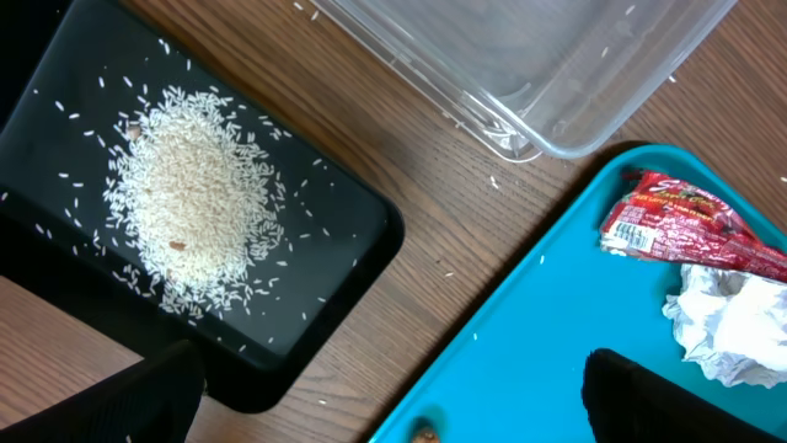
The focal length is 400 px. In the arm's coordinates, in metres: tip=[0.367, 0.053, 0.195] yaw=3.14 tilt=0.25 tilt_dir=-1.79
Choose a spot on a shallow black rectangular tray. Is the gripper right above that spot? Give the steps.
Shallow black rectangular tray: at (105, 47)
Going straight down, the gripper lands at: (378, 212)
Error right in the picture ≈ -0.176 m
Error up in the picture ≈ 0.110 m
Picture right, in the arm's axes = (cos(yaw), sin(yaw)) = (cos(3.14), sin(3.14)) = (-1.000, 0.002)
Picture up, in the arm's axes = (-sin(yaw), cos(yaw)) = (-0.002, -1.000)
Move = error right * picture right + error up * picture up = -0.176 * (-1.000, 0.002) + 0.110 * (-0.002, -1.000) = (0.176, -0.110) m
New position = tip + move = (0.367, 0.053) + (0.176, -0.110) = (0.543, -0.057) m
Length of the move = sqrt(0.176^2 + (-0.110)^2) = 0.208 m
Lined up (within 0.02 m)? 0.208 >= 0.02, so no
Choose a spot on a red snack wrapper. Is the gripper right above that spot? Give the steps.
Red snack wrapper: at (670, 223)
Going straight down, the gripper lands at: (378, 212)
Error right in the picture ≈ 0.200 m
Error up in the picture ≈ -0.003 m
Picture right, in the arm's axes = (cos(yaw), sin(yaw)) = (cos(3.14), sin(3.14)) = (-1.000, 0.002)
Picture up, in the arm's axes = (-sin(yaw), cos(yaw)) = (-0.002, -1.000)
Move = error right * picture right + error up * picture up = 0.200 * (-1.000, 0.002) + (-0.003) * (-0.002, -1.000) = (-0.200, 0.003) m
New position = tip + move = (0.367, 0.053) + (-0.200, 0.003) = (0.167, 0.056) m
Length of the move = sqrt((-0.200)^2 + 0.003^2) = 0.200 m
Lined up (within 0.02 m)? 0.200 >= 0.02, so no
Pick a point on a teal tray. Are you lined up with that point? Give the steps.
Teal tray: at (574, 303)
Going straight down, the gripper lands at: (378, 212)
Error right in the picture ≈ 0.153 m
Error up in the picture ≈ -0.073 m
Picture right, in the arm's axes = (cos(yaw), sin(yaw)) = (cos(3.14), sin(3.14)) = (-1.000, 0.002)
Picture up, in the arm's axes = (-sin(yaw), cos(yaw)) = (-0.002, -1.000)
Move = error right * picture right + error up * picture up = 0.153 * (-1.000, 0.002) + (-0.073) * (-0.002, -1.000) = (-0.153, 0.073) m
New position = tip + move = (0.367, 0.053) + (-0.153, 0.073) = (0.214, 0.126) m
Length of the move = sqrt((-0.153)^2 + 0.073^2) = 0.170 m
Lined up (within 0.02 m)? 0.170 >= 0.02, so no
